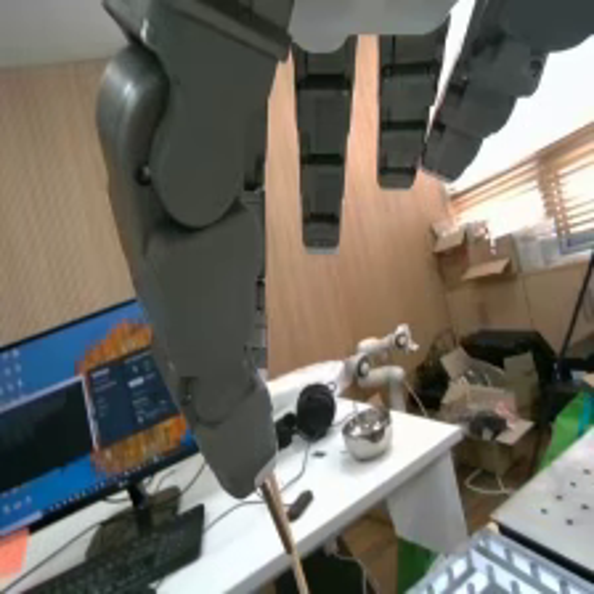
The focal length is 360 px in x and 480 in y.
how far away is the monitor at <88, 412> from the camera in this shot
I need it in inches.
33.5 in.

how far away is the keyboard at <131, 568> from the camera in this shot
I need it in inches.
26.2 in.

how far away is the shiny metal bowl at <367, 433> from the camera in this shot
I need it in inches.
29.8 in.

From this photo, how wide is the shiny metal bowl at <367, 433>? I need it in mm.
99 mm.

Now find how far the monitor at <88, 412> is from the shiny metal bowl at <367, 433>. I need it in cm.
64.6 cm.

